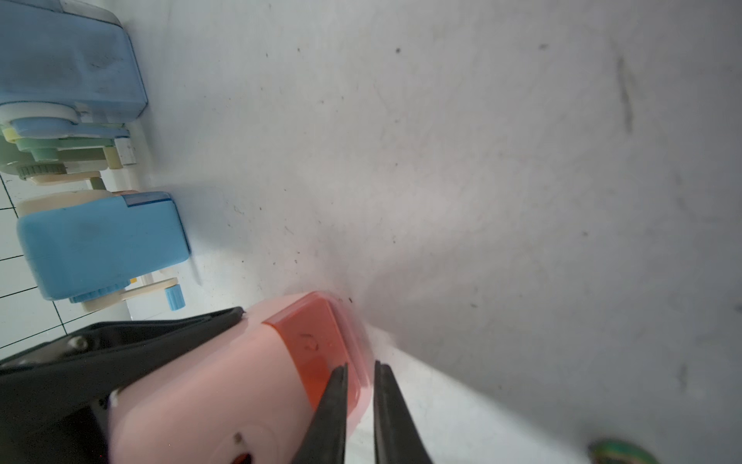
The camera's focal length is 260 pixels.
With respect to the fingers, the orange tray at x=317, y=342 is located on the left.
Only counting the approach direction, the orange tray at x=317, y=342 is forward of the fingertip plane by 1.5 cm.
